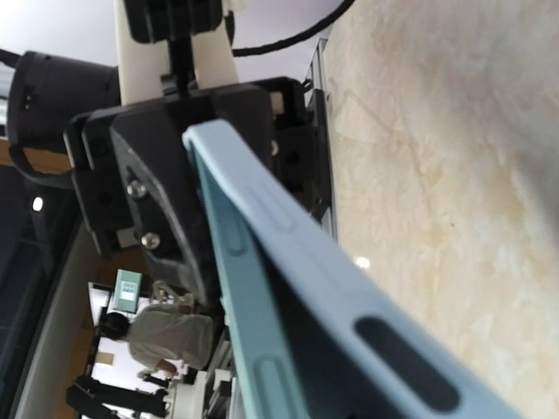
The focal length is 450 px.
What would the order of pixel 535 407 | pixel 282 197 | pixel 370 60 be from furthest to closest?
pixel 370 60, pixel 535 407, pixel 282 197

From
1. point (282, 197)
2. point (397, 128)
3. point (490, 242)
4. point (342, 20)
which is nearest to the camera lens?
point (282, 197)

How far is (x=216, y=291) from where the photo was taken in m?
0.107

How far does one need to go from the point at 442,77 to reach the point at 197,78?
0.515 feet

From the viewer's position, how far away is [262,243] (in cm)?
8.0

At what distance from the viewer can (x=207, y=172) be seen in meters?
0.107

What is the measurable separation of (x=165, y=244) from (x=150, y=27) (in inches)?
3.06

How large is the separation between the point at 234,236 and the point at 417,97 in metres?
0.240

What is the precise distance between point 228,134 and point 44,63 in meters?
0.161

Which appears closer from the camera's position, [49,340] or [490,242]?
[490,242]

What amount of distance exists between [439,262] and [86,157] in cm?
17.8

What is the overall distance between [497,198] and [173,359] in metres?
2.760

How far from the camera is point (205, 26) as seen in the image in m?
0.150

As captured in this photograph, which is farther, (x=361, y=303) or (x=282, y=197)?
(x=282, y=197)

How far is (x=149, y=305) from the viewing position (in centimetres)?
285.1

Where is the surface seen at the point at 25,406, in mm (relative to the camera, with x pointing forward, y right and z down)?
(4346, -2786, 2197)

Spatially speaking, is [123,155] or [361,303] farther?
[123,155]

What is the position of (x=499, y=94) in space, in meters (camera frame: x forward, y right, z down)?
(0.197, 0.107, -0.055)

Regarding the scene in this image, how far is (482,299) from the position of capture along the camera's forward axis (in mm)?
185

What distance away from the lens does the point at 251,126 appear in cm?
14.5

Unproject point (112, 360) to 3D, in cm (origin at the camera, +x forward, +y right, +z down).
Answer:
(321.2, -125.2, 116.3)

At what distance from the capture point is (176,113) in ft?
0.495

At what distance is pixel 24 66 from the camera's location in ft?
0.682
